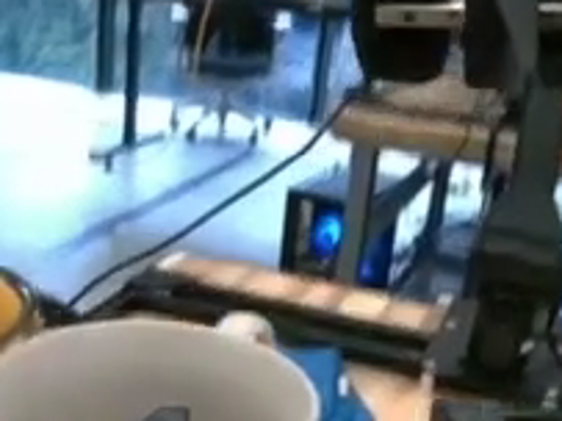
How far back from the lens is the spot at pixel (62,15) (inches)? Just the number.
210.1

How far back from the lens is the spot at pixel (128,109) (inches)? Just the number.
202.4

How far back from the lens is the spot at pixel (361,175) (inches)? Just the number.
94.5

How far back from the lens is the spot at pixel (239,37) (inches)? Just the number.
198.2

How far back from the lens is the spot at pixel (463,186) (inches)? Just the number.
147.6

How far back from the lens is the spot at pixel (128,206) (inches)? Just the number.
167.6

